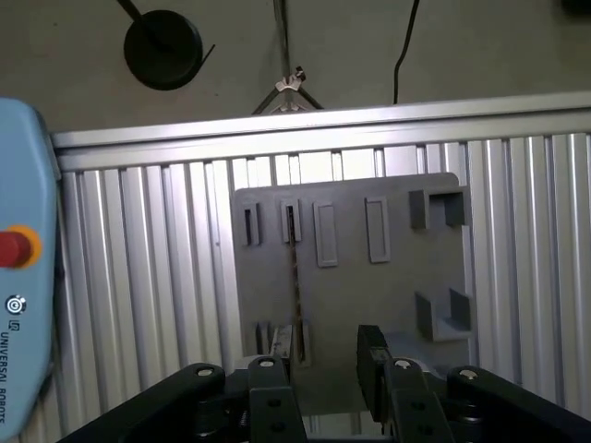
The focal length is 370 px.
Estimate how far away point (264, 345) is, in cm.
31.8
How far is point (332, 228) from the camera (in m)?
0.325
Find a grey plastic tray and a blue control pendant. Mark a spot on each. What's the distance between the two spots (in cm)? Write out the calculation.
Grey plastic tray: pixel (387, 294), depth ≈ 33.4 cm
Blue control pendant: pixel (24, 276), depth ≈ 30.5 cm
Gap in the image plane ≈ 31.4 cm
Depth gap = 33.4 − 30.5 = 2.9 cm
Distance = √(gap in the image plane² + depth gap²) = √(31.4² + 2.9²) = 31.5 cm
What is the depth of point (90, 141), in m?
0.332
